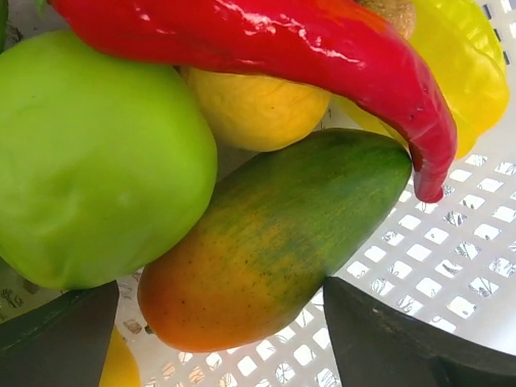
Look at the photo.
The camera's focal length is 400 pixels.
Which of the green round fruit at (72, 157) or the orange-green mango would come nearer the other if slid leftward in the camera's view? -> the orange-green mango
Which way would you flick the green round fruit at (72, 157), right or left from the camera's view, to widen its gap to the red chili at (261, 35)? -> left
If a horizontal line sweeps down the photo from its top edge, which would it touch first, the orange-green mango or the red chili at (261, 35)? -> the red chili
